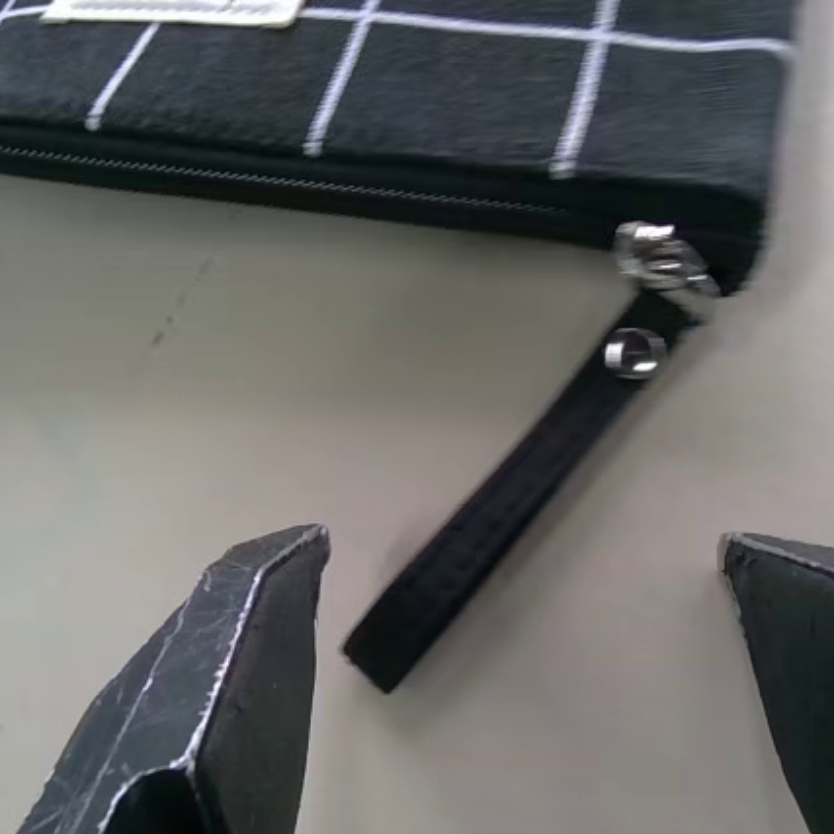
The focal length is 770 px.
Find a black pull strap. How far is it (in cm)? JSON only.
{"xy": [448, 571], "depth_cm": 11.7}
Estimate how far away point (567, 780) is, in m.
0.106
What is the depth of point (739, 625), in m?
0.107
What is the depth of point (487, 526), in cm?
11.8
